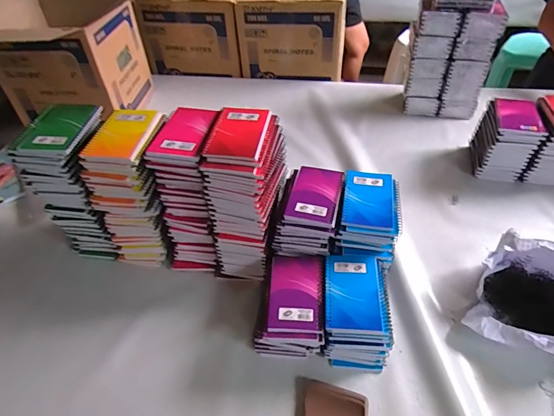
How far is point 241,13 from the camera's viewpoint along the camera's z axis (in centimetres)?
118.1

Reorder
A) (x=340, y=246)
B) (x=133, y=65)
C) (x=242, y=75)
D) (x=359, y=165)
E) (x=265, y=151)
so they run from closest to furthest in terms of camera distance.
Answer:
(x=265, y=151) < (x=340, y=246) < (x=359, y=165) < (x=133, y=65) < (x=242, y=75)

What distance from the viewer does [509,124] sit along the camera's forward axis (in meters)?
0.824

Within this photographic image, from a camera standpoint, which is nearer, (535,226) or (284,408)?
(284,408)

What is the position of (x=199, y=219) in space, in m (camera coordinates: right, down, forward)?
(-0.138, 0.021, 0.644)

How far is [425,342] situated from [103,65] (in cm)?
97.8

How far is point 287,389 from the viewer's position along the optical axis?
0.572m

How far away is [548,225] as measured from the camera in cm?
78.8

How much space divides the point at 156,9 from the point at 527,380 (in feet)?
4.565

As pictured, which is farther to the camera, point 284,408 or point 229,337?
point 229,337

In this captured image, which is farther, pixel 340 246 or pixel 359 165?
pixel 359 165

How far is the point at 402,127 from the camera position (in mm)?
1083

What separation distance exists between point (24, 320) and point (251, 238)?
53.0 cm

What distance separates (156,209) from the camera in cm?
64.0

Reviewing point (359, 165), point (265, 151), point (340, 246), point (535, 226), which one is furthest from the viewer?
point (359, 165)

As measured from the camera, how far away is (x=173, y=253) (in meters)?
0.724

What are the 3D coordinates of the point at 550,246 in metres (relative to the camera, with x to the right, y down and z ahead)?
(0.440, 0.062, 0.584)

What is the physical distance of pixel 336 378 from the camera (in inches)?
22.75

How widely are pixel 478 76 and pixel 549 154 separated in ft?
1.032

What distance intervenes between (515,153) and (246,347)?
0.728 metres

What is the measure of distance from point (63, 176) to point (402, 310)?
0.626m

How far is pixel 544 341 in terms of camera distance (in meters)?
0.542

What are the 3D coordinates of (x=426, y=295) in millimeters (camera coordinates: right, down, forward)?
(274, 160, 668)
